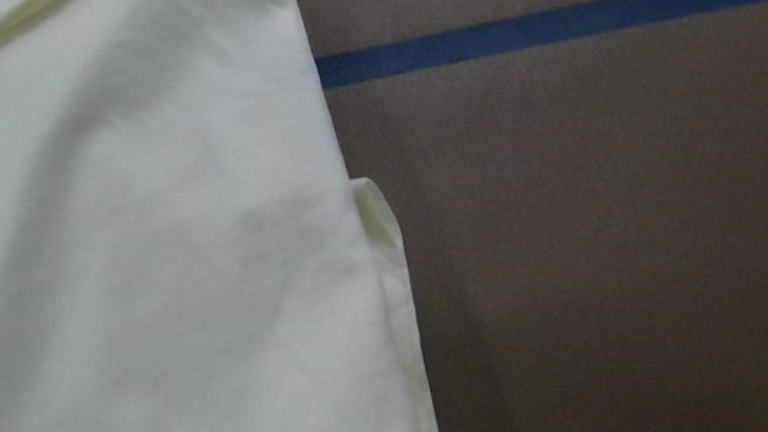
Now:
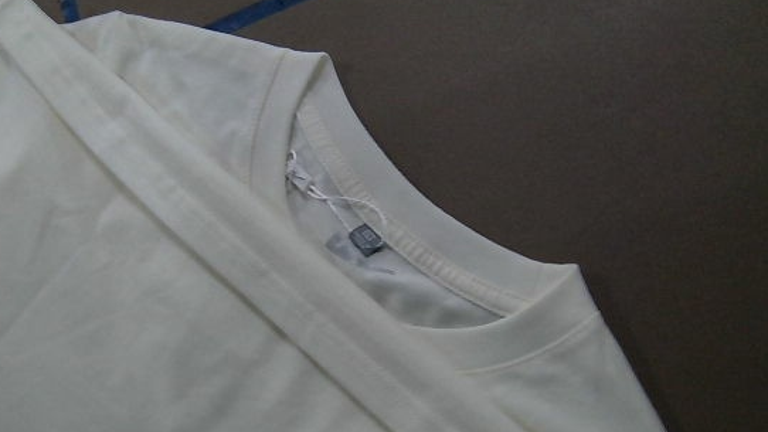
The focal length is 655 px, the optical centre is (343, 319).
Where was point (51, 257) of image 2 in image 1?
out of view
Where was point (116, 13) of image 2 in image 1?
out of view
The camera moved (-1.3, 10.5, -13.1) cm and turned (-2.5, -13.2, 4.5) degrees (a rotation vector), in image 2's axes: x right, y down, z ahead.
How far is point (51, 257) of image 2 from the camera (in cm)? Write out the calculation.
Same point in image 1: out of view, so can't triangulate
Estimated depth ≈ 36.9 cm
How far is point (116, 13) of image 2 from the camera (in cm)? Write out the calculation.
Same point in image 1: out of view, so can't triangulate
Estimated depth ≈ 36.8 cm
